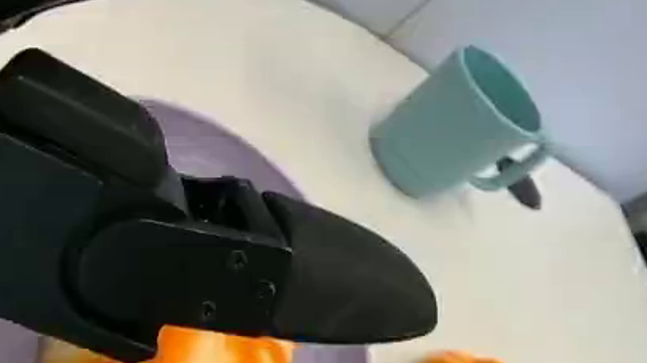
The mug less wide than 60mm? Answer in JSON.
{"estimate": false}
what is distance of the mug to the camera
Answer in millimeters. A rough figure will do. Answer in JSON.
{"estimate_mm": 408}
